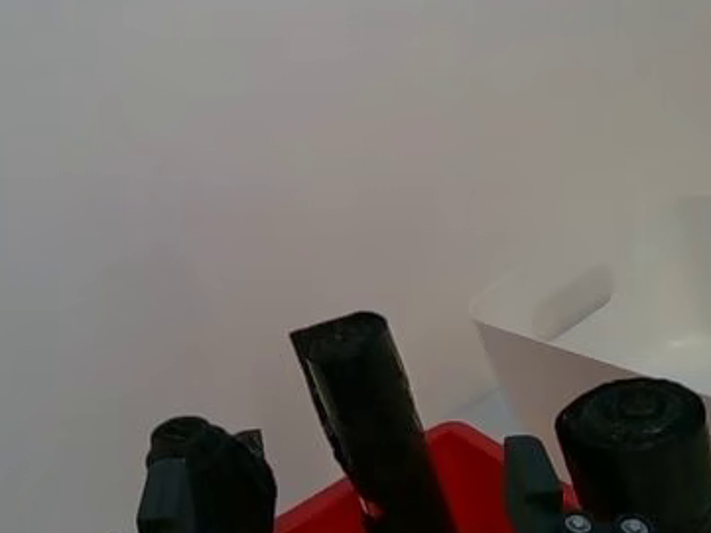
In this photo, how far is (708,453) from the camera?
25.9cm

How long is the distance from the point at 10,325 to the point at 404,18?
311 mm

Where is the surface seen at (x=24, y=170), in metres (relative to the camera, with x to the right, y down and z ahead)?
(-0.180, -0.052, 0.410)

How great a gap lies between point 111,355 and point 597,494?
0.29m

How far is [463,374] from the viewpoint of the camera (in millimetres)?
593

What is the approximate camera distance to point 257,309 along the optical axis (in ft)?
1.62

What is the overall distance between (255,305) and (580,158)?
28.7cm

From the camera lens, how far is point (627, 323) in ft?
1.86

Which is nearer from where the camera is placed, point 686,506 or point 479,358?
point 686,506

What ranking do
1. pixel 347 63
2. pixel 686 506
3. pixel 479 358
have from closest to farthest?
pixel 686 506
pixel 347 63
pixel 479 358

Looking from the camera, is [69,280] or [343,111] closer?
[69,280]

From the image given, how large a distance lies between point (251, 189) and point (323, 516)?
0.642 feet

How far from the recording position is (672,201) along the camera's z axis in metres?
0.55

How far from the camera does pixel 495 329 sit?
0.45 m

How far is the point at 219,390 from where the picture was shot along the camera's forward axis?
49.2cm

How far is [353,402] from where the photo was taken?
374 millimetres

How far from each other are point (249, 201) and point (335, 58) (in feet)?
0.35

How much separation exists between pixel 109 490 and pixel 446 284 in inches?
10.47

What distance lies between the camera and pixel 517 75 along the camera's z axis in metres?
0.56

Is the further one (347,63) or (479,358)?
(479,358)

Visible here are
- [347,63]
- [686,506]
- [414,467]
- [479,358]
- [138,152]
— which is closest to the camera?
[686,506]

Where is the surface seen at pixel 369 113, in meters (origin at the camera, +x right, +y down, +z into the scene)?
(0.009, -0.102, 0.510)

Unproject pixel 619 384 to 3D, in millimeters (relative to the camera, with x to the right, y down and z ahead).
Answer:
(91, 40, 275)
